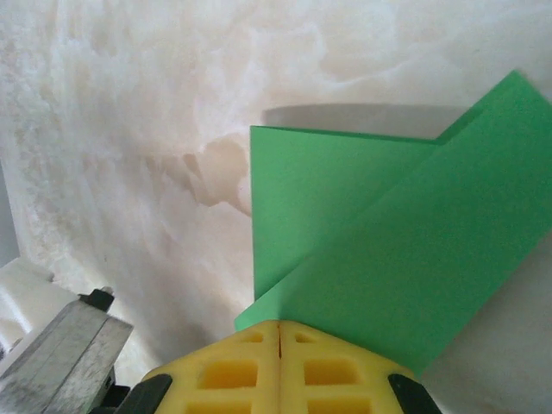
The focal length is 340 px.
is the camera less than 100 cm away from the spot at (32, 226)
Yes
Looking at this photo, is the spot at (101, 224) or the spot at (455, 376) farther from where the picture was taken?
It would be the spot at (101, 224).
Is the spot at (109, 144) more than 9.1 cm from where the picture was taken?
Yes
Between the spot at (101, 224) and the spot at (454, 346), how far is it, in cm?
The distance is about 22.5 cm.
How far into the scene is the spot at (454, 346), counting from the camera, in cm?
It's roughly 7.8 cm from the lens.
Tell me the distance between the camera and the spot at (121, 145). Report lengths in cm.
The spot at (121, 145) sits about 18.4 cm away.
